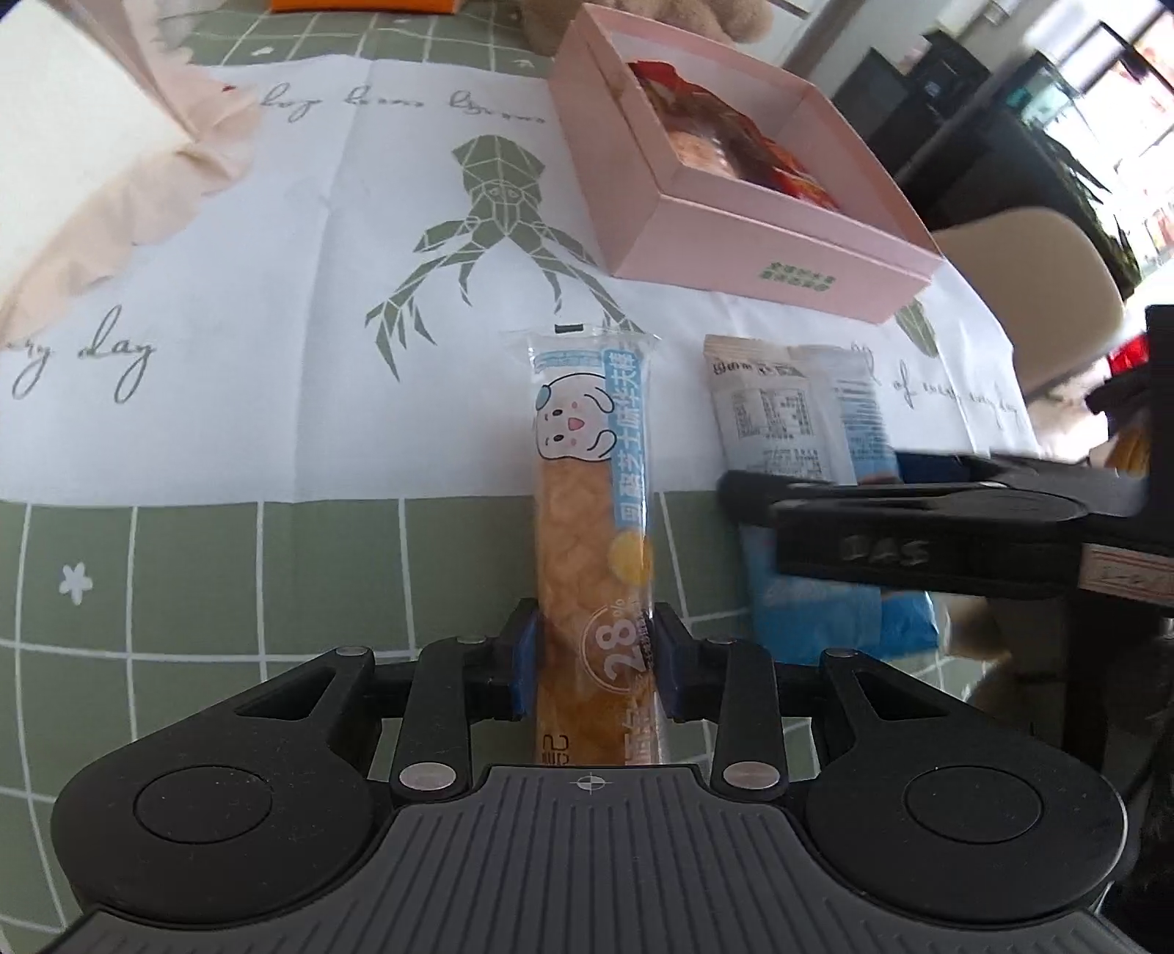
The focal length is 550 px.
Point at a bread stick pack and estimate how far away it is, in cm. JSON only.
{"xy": [596, 690], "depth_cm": 13.0}
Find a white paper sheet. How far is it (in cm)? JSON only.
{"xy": [226, 369], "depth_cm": 15.9}
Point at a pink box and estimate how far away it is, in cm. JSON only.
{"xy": [670, 223], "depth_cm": 20.5}
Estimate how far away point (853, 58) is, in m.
2.020
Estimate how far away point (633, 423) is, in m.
0.151
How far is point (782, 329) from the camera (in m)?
0.264
